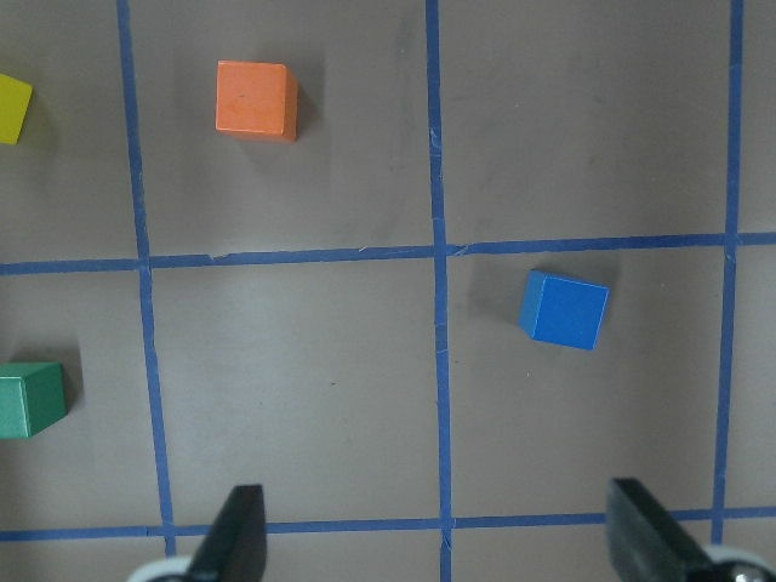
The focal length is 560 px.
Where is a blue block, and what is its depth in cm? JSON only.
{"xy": [564, 308], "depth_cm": 41.7}
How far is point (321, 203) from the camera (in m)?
0.46
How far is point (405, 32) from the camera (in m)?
0.44
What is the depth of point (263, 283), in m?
0.47
